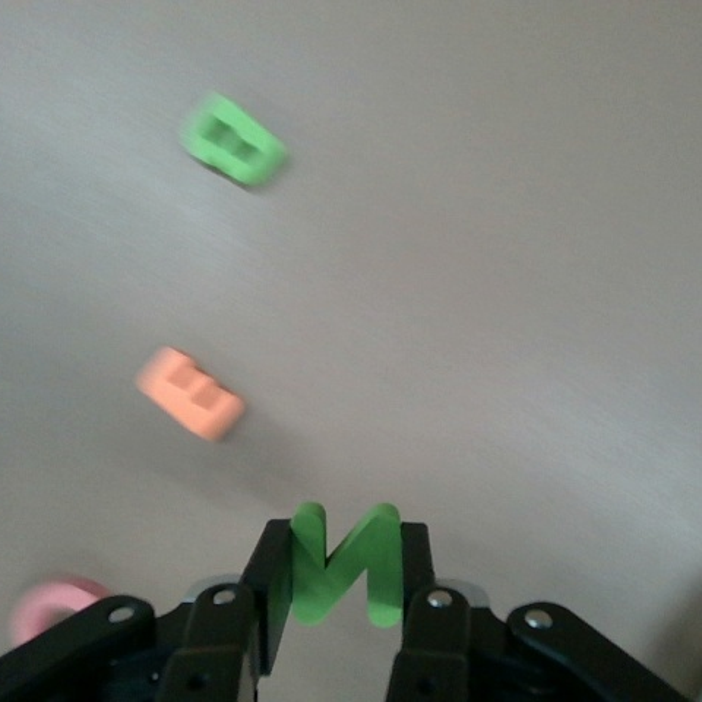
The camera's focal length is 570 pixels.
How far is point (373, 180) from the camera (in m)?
0.22
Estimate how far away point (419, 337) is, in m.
0.23
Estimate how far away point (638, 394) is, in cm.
23.3
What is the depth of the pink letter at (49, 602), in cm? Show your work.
Physical size: about 3.5 cm
Edges: (8, 626), (90, 579)
Size in the image = sqrt((90 - 8)^2 + (626 - 579)^2) = 95 px
Distance = focal length * physical size / size in the image = 570 * 3.5 / 95 = 21.0 cm
